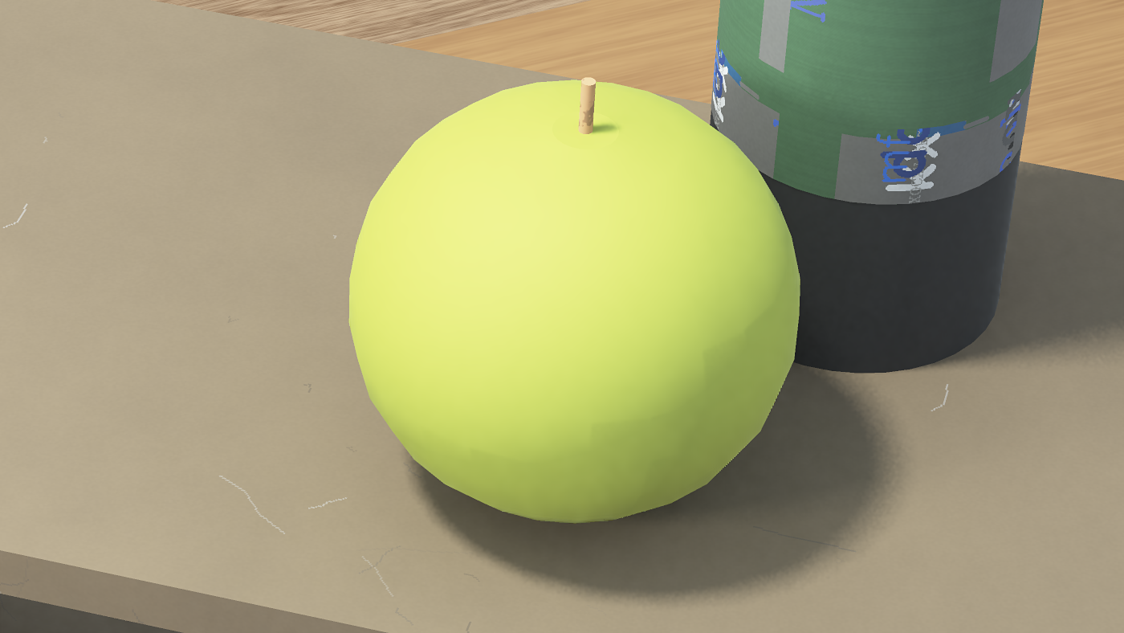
Taking depth into account, pixel (726, 598) and pixel (254, 14) are 2189 mm apart.
Along the camera's viewing axis, pixel (552, 316) is 642 mm out.
Measured from the camera, the farther of pixel (254, 14) and pixel (698, 94) is pixel (254, 14).
Pixel (1043, 53) and pixel (764, 383) are 866 mm apart.
Of the pair pixel (1043, 53) and pixel (764, 383), the one farther out is pixel (1043, 53).
Pixel (897, 388) has a depth from the camera of 727 mm.
From the viewpoint of this photo, pixel (726, 598) is 676 mm away.
